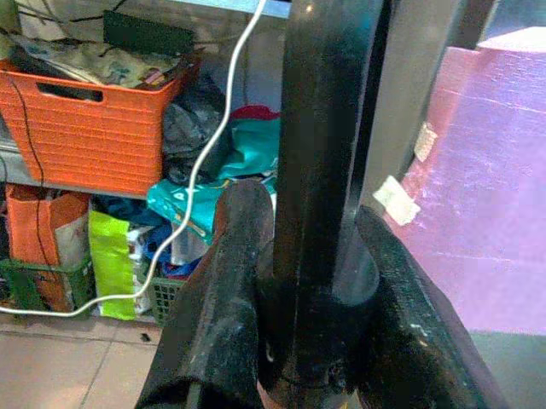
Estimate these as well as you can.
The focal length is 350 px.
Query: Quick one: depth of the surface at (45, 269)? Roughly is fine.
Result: 77 cm
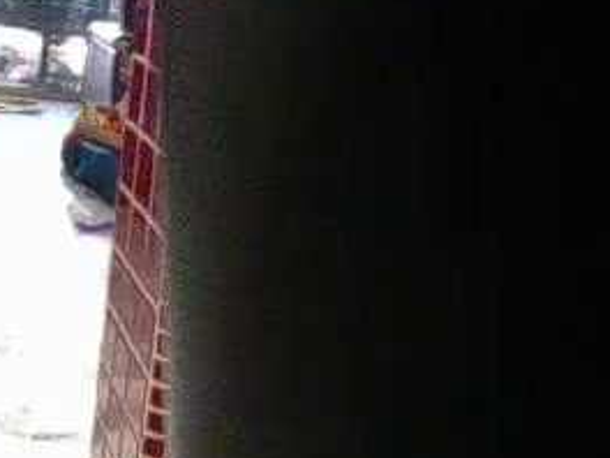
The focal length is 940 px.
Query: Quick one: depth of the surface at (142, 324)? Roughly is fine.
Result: 65 cm
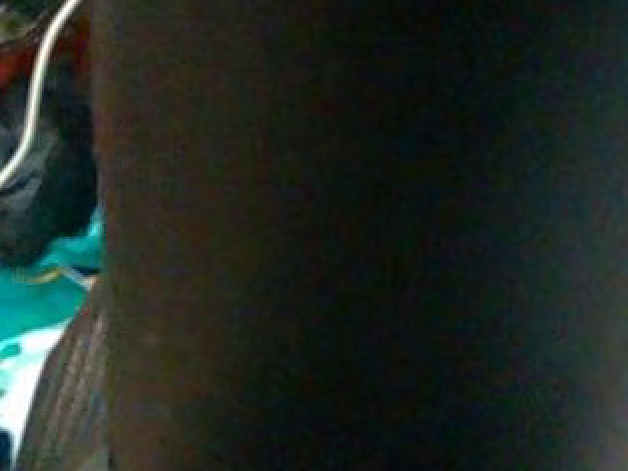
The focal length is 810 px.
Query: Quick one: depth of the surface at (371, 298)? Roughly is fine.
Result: 7 cm
